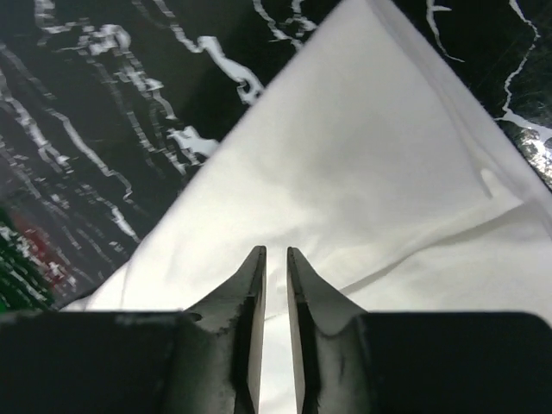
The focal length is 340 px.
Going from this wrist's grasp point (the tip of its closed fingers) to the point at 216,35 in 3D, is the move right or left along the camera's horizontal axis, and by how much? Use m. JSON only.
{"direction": "left", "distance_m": 0.028}

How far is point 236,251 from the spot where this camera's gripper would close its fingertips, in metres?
0.081

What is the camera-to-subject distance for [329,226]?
18.3 cm

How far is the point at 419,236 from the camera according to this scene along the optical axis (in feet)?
0.535

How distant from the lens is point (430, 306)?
0.594ft

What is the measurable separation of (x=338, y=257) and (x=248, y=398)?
125 mm

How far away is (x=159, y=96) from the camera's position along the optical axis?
192 mm

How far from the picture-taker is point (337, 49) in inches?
5.43

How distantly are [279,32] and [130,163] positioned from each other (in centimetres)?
14.5

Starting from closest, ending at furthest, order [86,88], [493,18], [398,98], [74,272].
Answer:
[493,18]
[398,98]
[86,88]
[74,272]

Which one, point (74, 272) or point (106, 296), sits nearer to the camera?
point (106, 296)

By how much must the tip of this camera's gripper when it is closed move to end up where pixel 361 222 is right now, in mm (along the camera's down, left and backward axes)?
(-13, -44, -24)

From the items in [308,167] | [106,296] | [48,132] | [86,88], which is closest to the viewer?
[308,167]

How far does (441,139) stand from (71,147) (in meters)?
0.257

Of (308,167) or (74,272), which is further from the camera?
(74,272)

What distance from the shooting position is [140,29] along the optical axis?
0.574 feet

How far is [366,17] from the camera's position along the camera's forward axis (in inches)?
5.02

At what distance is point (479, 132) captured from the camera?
131mm

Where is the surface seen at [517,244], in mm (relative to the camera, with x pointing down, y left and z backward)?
(15, -103, -144)

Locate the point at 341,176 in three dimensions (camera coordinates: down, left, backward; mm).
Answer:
(-17, -30, -166)

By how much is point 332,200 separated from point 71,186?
0.770 feet

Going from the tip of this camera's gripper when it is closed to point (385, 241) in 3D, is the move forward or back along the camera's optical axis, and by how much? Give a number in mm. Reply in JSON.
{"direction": "forward", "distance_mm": 24}

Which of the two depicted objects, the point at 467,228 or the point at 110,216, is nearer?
the point at 467,228

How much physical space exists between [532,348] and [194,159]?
195 mm

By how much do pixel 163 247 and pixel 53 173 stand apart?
12.6 centimetres

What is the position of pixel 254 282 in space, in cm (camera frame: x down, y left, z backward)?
(2.2, 0.7, -10.2)

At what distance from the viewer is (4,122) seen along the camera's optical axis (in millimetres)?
280
